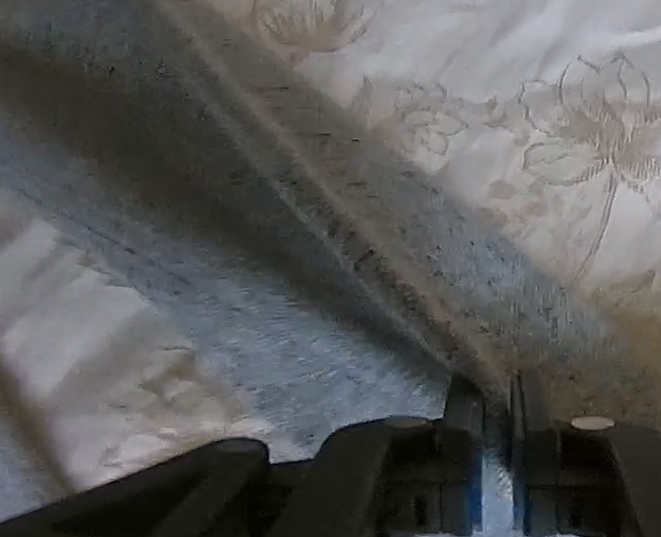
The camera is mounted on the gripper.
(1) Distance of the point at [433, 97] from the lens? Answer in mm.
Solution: About 272 millimetres from the camera.
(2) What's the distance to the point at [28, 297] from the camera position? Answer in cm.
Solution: Approximately 26.4 centimetres.
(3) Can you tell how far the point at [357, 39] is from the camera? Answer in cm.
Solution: The point at [357, 39] sits about 29.2 centimetres away.
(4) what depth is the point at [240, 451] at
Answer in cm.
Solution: Somewhere near 9.1 centimetres.
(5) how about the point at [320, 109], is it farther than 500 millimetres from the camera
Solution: no
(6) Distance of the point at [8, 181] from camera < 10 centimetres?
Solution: no
